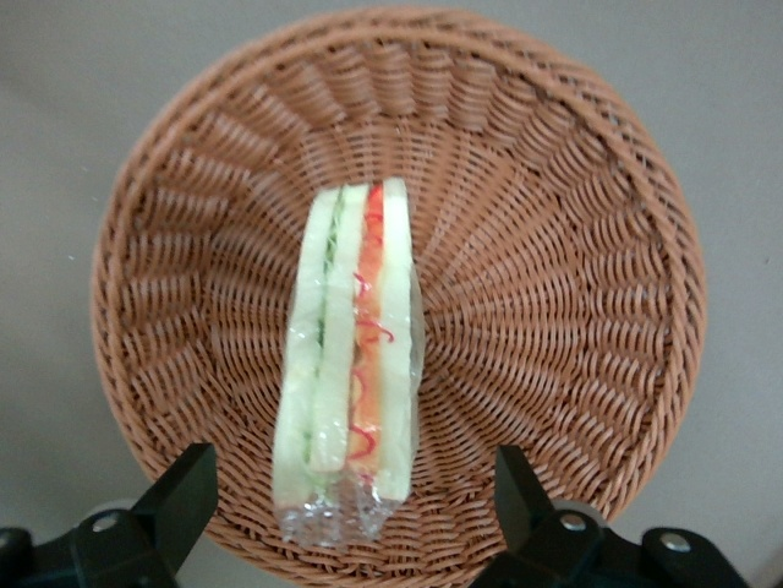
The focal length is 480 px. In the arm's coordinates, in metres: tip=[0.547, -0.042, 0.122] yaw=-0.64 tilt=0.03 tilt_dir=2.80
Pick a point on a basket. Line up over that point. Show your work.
Basket: at (551, 268)
Where the gripper would land: (360, 449)
Error right in the image ≈ 0.095 m
Error up in the image ≈ 0.051 m
Image right, in the arm's axes = (cos(yaw), sin(yaw)) = (cos(-0.64), sin(-0.64)) = (0.802, -0.597)
Image up, in the arm's axes = (-sin(yaw), cos(yaw)) = (0.597, 0.802)
Move = error right × image right + error up × image up = 0.095 × (0.802, -0.597) + 0.051 × (0.597, 0.802) = (0.107, -0.016) m
Goal = tip + move = (0.547, -0.042) + (0.107, -0.016) = (0.654, -0.058) m
Length of the move = √(0.107² + (-0.016)²) = 0.108 m
Lined up before the move (within 0.02 m)? 0.108 ≥ 0.02, so no
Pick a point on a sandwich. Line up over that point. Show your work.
Sandwich: at (348, 368)
Where the gripper would land: (360, 449)
Error right in the image ≈ -0.006 m
Error up in the image ≈ 0.023 m
Image right, in the arm's axes = (cos(yaw), sin(yaw)) = (cos(-0.64), sin(-0.64)) = (0.802, -0.597)
Image up, in the arm's axes = (-sin(yaw), cos(yaw)) = (0.597, 0.802)
Move = error right × image right + error up × image up = -0.006 × (0.802, -0.597) + 0.023 × (0.597, 0.802) = (0.009, 0.022) m
Goal = tip + move = (0.547, -0.042) + (0.009, 0.022) = (0.556, -0.020) m
Length of the move = √(0.009² + 0.022²) = 0.024 m
Lined up before the move (within 0.02 m)? 0.024 ≥ 0.02, so no
